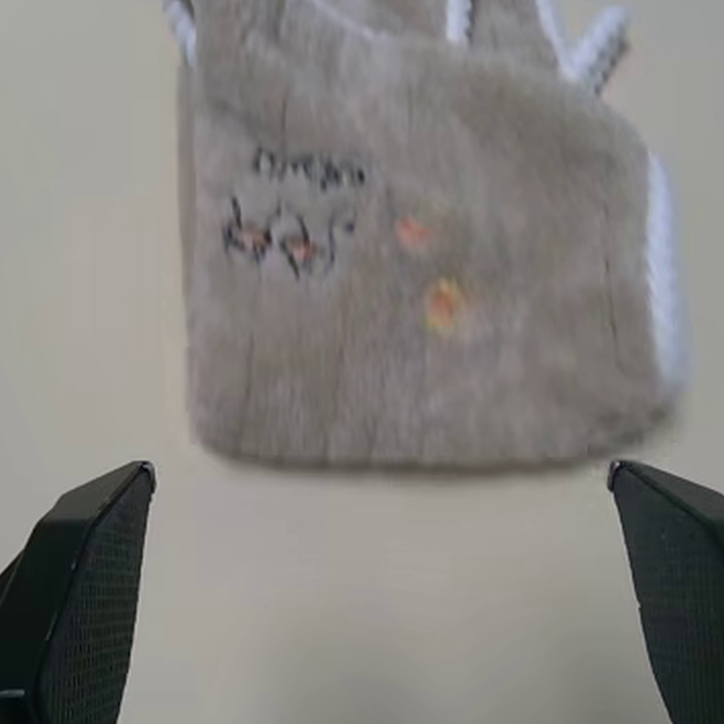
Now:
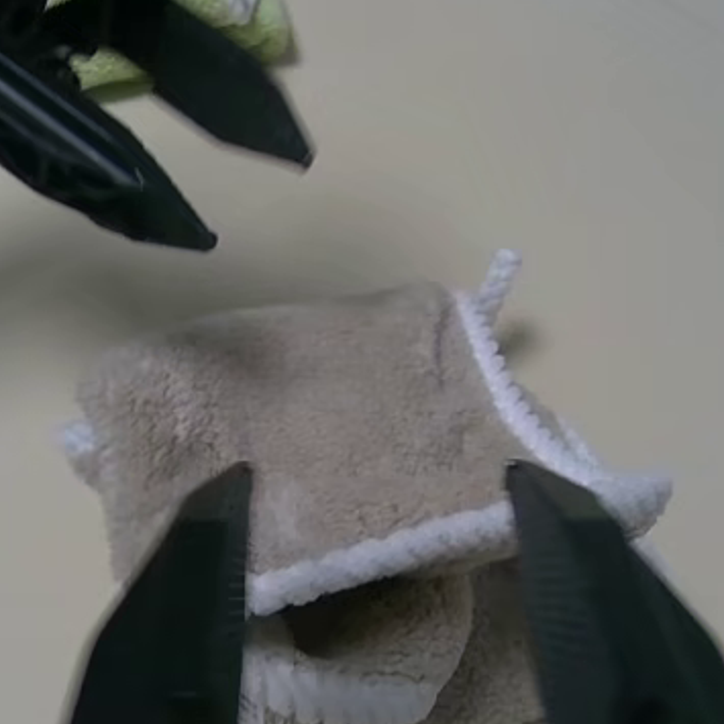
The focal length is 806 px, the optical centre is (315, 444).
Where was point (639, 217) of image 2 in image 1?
out of view
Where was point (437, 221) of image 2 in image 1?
out of view
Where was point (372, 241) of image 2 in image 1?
out of view
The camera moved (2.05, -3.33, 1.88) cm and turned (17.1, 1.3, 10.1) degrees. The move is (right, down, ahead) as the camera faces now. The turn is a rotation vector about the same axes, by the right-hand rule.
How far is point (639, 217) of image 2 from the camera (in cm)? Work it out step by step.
Match in image 1: out of view, so can't triangulate
Depth ≈ 31.5 cm
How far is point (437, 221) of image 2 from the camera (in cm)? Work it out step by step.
Match in image 1: out of view, so can't triangulate
Depth ≈ 32.8 cm
